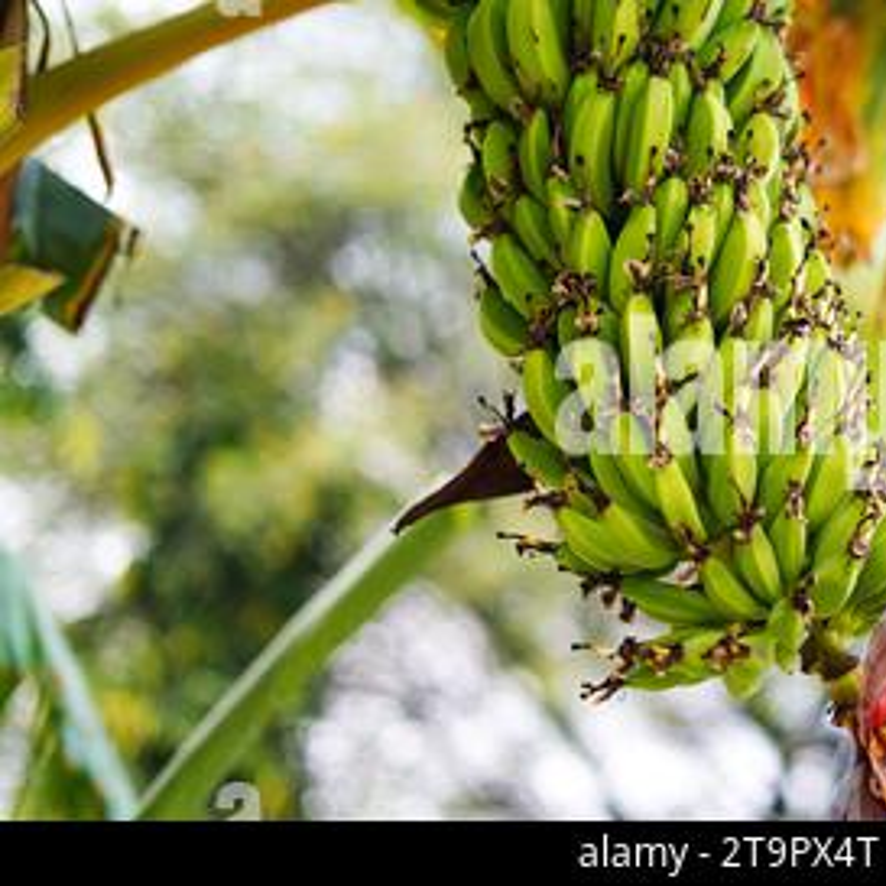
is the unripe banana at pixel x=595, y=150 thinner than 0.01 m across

no

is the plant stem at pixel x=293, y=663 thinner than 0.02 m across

no

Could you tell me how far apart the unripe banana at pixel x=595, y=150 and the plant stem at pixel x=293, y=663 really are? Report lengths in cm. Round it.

approx. 90 cm

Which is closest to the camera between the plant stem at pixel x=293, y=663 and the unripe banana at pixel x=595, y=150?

the unripe banana

